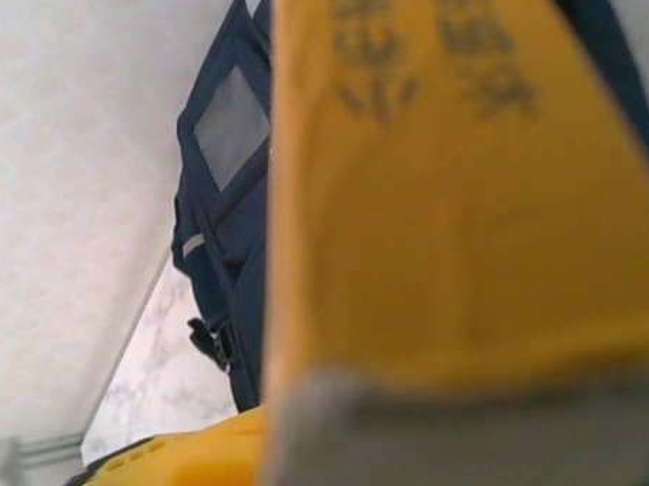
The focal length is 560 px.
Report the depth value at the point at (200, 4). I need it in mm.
About 465 mm
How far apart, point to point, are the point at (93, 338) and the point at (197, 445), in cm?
About 75.1 cm
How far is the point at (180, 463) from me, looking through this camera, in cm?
About 7.2 cm
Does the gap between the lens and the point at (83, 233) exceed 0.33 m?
Yes
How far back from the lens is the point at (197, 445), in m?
About 0.076 m
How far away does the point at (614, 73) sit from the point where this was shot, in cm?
About 22.9 cm
